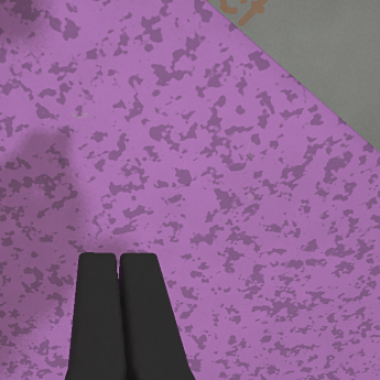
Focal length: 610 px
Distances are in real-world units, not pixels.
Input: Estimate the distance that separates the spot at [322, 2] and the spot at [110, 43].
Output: Somewhere around 7.2 centimeters.
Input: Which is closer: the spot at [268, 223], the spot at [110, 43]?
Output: The closer one is the spot at [110, 43].
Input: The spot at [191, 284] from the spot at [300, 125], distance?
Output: I'd say 8.8 centimeters.
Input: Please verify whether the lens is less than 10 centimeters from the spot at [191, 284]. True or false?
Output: false
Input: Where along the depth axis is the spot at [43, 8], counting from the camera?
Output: Depth: 20.0 centimeters.
